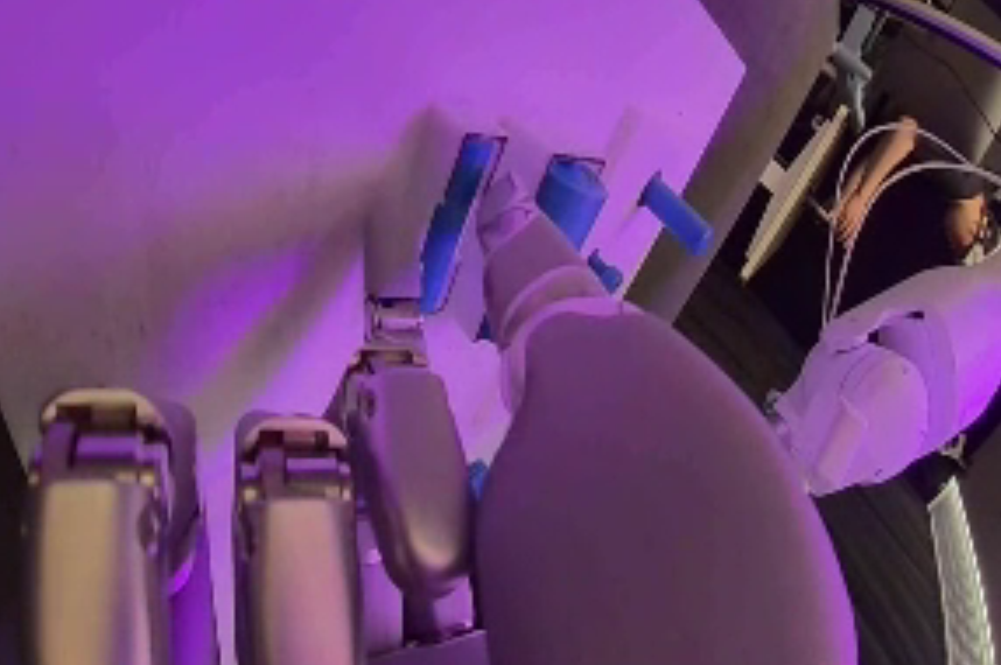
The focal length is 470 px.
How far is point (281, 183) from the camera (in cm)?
10.1
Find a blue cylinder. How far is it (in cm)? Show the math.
Pixel: (572, 194)
Edge pixels: (539, 183), (598, 212)
Span in pixels = √((598 - 539)² + (212 - 183)²) = 66 px
Physical span ≈ 2.2 cm
Depth = focal length · physical span / span in pixels = 470 · 2.2 / 66 = 15.7 cm
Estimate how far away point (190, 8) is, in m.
0.064
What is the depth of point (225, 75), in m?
0.076
